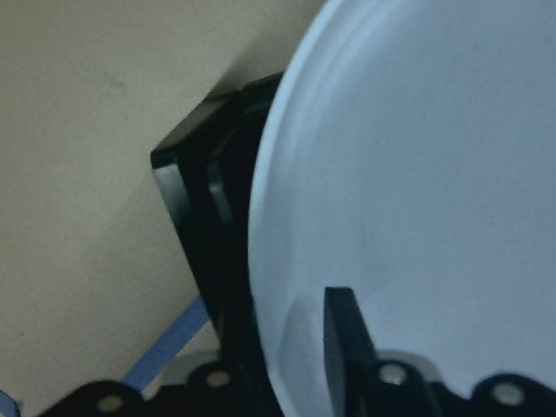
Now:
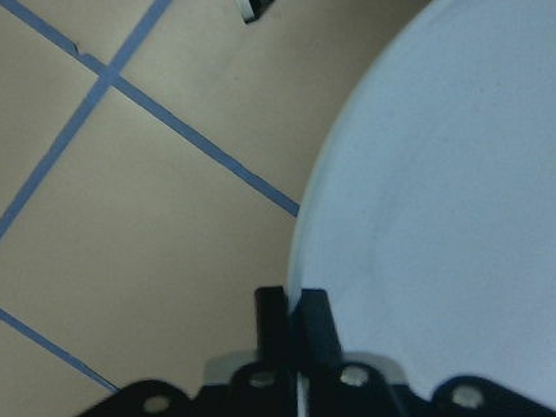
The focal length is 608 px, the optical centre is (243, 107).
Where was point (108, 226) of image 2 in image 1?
out of view
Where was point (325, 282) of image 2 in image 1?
moved
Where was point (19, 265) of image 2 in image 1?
out of view
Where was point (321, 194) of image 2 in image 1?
moved
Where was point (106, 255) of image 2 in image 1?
out of view
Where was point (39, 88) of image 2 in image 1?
out of view
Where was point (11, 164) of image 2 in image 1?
out of view
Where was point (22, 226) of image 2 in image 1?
out of view
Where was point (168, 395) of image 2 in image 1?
on the gripper
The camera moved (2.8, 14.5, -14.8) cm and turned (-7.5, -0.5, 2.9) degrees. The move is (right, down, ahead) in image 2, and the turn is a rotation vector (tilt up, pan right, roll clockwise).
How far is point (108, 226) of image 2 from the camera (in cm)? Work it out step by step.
In image 1: out of view, so can't triangulate
Estimated depth ~ 47.6 cm
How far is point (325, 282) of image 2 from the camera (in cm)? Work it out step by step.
In image 1: it moved, so can't triangulate
Estimated depth ~ 18.2 cm
